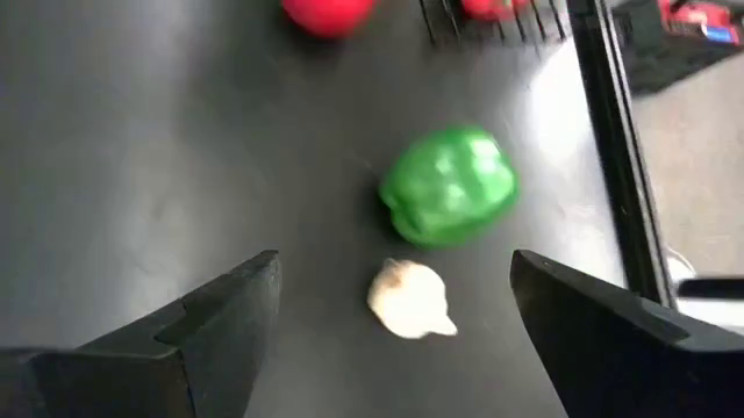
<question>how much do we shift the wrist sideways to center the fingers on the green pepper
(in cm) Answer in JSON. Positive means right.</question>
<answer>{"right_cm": 3.5}</answer>
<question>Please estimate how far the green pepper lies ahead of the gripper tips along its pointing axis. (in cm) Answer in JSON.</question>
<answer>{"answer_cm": 11.7}</answer>
